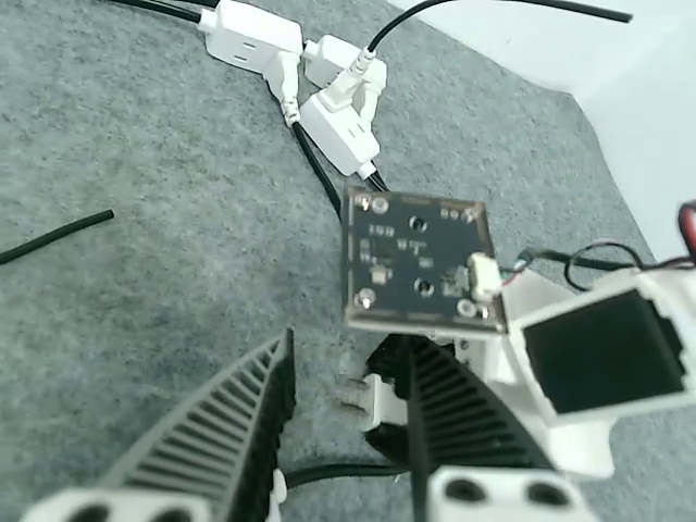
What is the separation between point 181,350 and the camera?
0.610 feet

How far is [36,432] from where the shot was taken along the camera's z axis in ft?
0.51

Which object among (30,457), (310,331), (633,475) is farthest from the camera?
(633,475)

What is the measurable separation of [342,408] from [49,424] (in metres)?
0.11

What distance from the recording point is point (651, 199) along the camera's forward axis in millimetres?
495

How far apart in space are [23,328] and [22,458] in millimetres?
39

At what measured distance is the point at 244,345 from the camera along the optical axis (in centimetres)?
20.0

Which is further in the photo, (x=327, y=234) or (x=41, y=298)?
(x=327, y=234)

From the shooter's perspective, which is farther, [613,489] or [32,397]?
[613,489]

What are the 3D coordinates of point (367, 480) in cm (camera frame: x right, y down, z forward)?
(1.2, 9.2, 20.6)

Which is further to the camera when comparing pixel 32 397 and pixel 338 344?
pixel 338 344

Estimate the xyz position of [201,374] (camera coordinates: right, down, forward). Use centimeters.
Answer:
(-5.1, 4.4, 18.8)

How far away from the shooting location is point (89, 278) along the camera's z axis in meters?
0.17

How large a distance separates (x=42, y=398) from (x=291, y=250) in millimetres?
111

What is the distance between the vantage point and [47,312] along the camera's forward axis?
0.17 m

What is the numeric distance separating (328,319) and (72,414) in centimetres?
10.7

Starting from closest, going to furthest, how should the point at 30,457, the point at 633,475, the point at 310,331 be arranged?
the point at 30,457 < the point at 310,331 < the point at 633,475

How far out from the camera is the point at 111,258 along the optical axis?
0.18 m

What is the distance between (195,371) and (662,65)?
0.51 meters

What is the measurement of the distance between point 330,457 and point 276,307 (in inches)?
2.59

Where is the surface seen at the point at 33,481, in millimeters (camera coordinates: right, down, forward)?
(-92, 67, 149)

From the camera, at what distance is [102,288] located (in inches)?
6.95

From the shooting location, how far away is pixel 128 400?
0.17m
